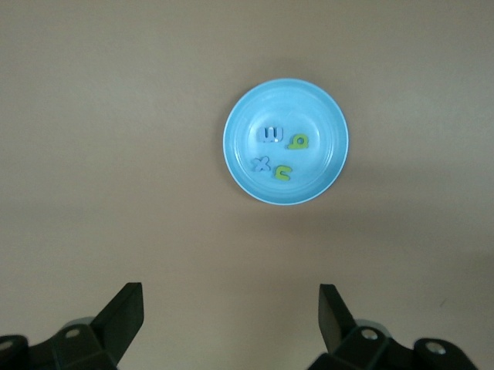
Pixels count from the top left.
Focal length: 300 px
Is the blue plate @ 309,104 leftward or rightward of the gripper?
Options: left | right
right
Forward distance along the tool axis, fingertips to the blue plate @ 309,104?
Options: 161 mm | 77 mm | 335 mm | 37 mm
335 mm
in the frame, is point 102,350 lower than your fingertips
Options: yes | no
yes
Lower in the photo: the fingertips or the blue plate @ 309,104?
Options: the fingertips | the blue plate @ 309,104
the fingertips
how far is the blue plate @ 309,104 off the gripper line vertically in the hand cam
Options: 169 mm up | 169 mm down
169 mm up
